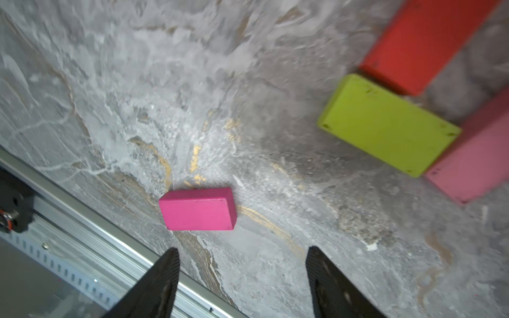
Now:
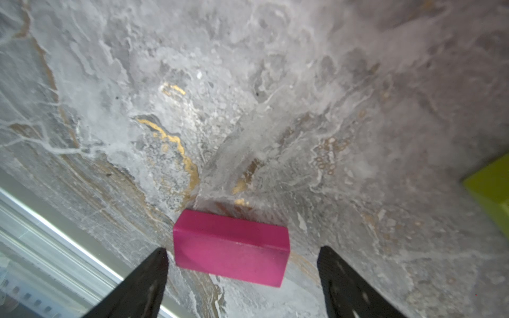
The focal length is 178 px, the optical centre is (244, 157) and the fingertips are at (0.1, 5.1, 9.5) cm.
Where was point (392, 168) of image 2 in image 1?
[272, 126]
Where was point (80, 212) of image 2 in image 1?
[113, 211]
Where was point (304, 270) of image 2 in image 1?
[256, 219]
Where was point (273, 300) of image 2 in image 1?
[248, 253]
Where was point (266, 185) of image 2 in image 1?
[207, 160]
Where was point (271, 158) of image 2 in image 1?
[203, 142]
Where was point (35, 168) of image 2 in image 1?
[86, 187]
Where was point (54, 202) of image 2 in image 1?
[98, 208]
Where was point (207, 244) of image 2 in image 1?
[179, 207]
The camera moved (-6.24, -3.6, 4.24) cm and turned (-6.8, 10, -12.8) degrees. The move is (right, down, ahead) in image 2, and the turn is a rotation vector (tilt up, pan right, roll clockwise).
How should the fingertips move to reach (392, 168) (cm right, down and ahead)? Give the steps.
Same point in image 1: (272, 126)
Lens distortion: small
Without the rotation = (272, 126) rotated by (6.8, -10, 12.8) degrees = (250, 108)
Shift in x = 250 − 392 = -142 px
Pixels from centre = 250 − 244 = 6 px
Depth = (focal length × move right − pixels from centre × move ahead) ÷ shift = (178 × (-6.24) − 6 × 4.24) ÷ (-142) = (-1110.72 − 25.44) ÷ (-142) = -1136.16 ÷ (-142) = 8.0 cm
Right of the camera = (x − centre x) × depth ÷ focal length = (392 − 244) × 8.0 ÷ 178 = 6.7 cm
Down from the camera = (y − centre y) × depth ÷ focal length = (168 − 157) × 8.0 ÷ 178 = 0.5 cm
Offset = (right, down, depth) − fingertips = (6.7, 0.5, 8.0) − (0.1, 5.1, 9.5) = (6.6, -4.6, -1.5) cm
If I closed now, would that point be between the fingertips? no
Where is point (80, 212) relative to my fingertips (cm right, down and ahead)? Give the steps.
Same point in image 1: (113, 211)
Lens distortion: small
Without the rotation = (113, 211) rotated by (6.8, -10, 12.8) degrees = (53, 158)
Shift in y = 158 − 212 = -54 px
Pixels from centre = 158 − 157 = 1 px
Depth = (focal length × move down − pixels from centre × move ahead) ÷ shift = (178 × (-3.6) − 1 × 4.24) ÷ (-54) = (-640.8 − 4.24) ÷ (-54) = -645.04 ÷ (-54) = 11.9 cm
Right of the camera ≈ -11.0 cm
Down from the camera ≈ 3.4 cm
Offset = (right, down, depth) − fingertips = (-11.0, 3.4, 11.9) − (0.1, 5.1, 9.5) = (-11.1, -1.7, 2.4) cm
If I closed now, would that point be between the fingertips? no
